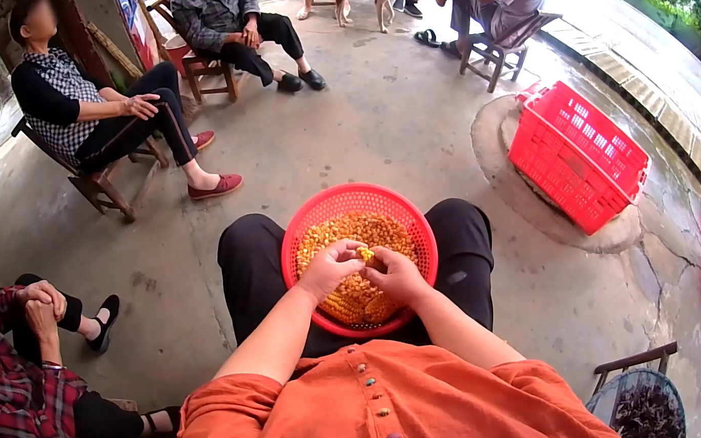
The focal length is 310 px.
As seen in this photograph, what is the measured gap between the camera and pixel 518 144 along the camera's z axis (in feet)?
3.99

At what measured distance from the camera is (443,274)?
565 millimetres

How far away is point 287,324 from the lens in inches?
18.04

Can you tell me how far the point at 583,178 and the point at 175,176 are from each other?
1.81m

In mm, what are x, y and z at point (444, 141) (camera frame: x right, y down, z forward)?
(457, -368, 1436)

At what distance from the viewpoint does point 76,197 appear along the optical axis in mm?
1248

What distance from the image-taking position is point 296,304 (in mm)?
486

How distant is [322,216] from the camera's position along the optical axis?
2.232 feet

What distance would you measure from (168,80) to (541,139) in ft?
5.14

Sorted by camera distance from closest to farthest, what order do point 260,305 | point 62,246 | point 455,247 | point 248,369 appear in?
point 248,369, point 260,305, point 455,247, point 62,246

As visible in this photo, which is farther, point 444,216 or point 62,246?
point 62,246

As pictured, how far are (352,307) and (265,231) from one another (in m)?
0.22

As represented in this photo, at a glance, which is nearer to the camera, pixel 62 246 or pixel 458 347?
pixel 458 347

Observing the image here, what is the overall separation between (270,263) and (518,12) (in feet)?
6.13

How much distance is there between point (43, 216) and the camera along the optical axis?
120.3 centimetres

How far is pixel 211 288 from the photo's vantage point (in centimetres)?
101.6

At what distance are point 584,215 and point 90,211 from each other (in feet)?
7.76

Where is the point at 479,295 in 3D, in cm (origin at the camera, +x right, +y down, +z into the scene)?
(24.5, 14.6, 55.0)

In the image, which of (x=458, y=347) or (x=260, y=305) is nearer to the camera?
(x=458, y=347)

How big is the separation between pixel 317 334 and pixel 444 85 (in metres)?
1.70

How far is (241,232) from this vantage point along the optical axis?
1.924 ft

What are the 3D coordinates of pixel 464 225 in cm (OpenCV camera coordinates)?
(22.9, 1.5, 60.2)

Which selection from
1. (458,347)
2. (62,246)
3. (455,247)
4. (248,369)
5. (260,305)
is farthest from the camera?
(62,246)
